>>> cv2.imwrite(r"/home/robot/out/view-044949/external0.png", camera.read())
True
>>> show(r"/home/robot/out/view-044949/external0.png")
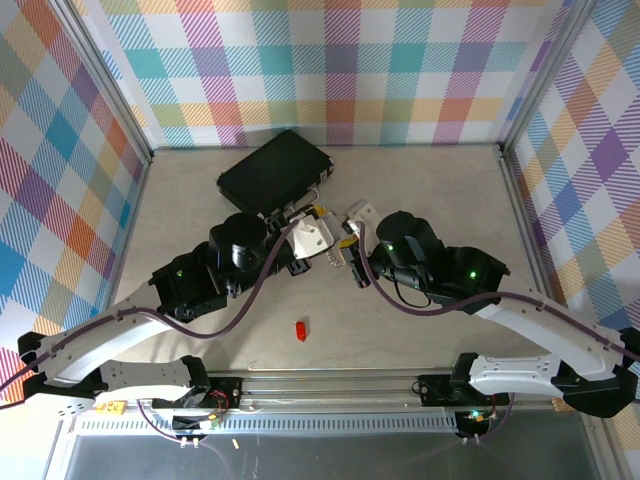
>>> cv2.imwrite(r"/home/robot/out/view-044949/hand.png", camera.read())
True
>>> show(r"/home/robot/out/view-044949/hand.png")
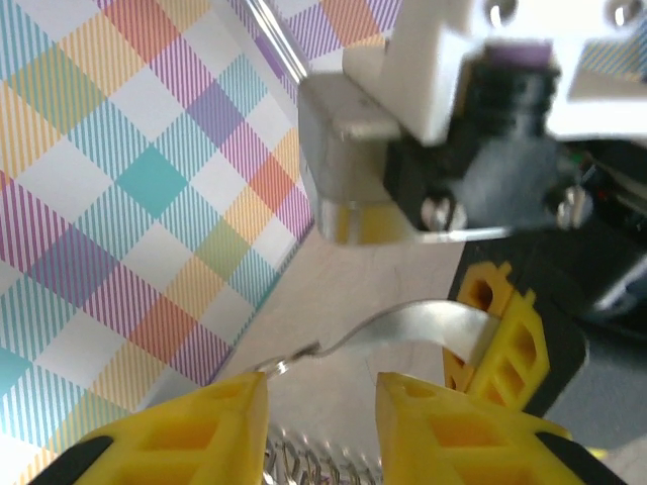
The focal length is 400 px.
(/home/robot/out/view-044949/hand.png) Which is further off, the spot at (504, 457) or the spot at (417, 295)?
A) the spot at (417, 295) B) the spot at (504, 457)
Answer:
A)
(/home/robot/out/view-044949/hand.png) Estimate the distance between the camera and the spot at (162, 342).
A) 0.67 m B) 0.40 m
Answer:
A)
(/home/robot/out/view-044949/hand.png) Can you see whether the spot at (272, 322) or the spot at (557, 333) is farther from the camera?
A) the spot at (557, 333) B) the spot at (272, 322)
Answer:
B)
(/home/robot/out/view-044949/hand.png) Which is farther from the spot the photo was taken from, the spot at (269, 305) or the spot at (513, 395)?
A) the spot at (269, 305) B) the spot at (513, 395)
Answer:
A)
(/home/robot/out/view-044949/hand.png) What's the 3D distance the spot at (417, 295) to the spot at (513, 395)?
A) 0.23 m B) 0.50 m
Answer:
B)
